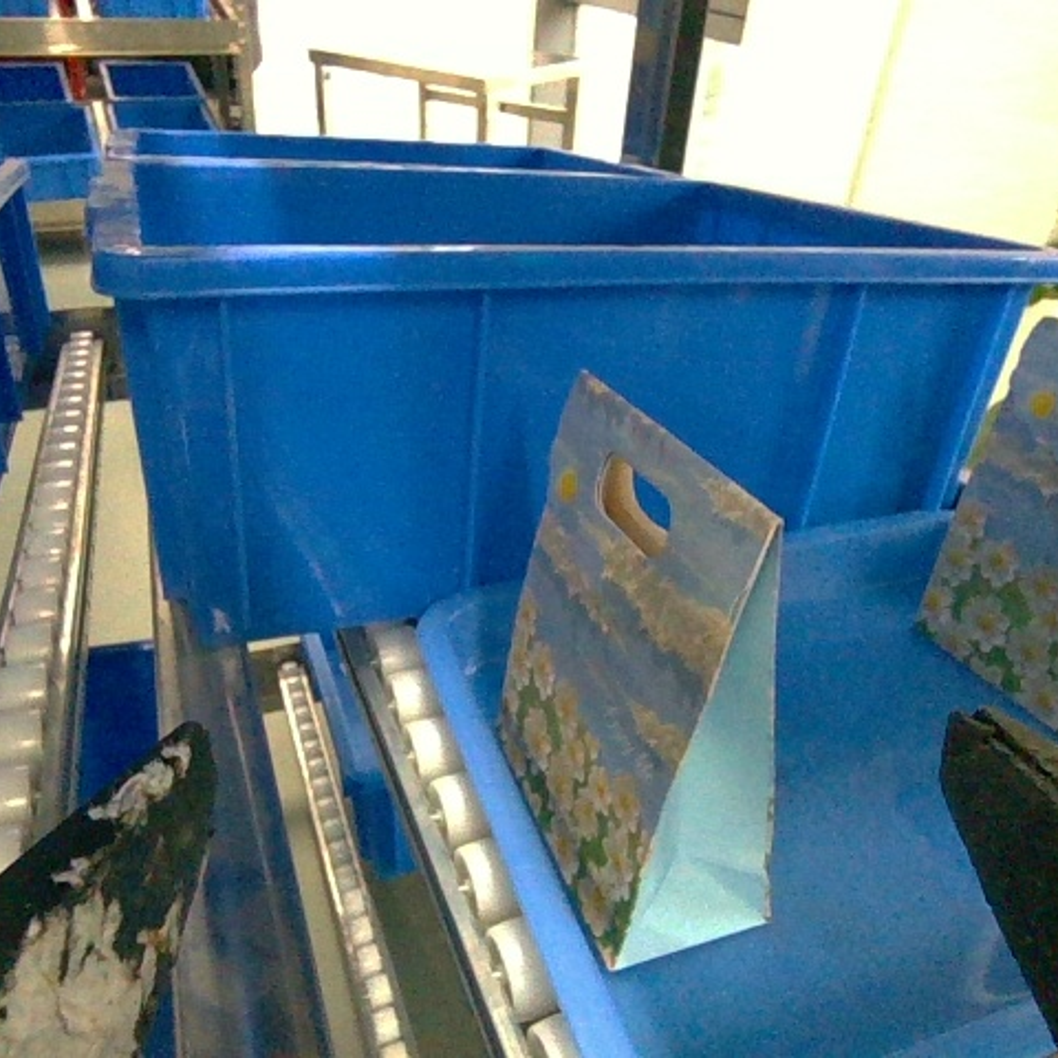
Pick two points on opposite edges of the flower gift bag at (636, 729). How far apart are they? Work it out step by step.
Physical span ≈ 16.4 cm
Edge pixels: (629, 964), (646, 418)
Span in pixels = √((646 - 629)² + (964 - 418)²) = 546 px
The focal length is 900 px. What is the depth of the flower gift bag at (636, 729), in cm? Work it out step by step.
Distance = focal length · physical span / span in pixels = 900 · 16.4 / 546 = 27.0 cm
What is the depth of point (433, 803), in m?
0.350
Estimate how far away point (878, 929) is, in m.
0.291
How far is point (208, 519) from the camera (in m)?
0.354
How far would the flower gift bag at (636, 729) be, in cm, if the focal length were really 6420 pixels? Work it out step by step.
Distance = focal length · physical span / span in pixels = 6420 · 16.4 / 546 = 192.8 cm
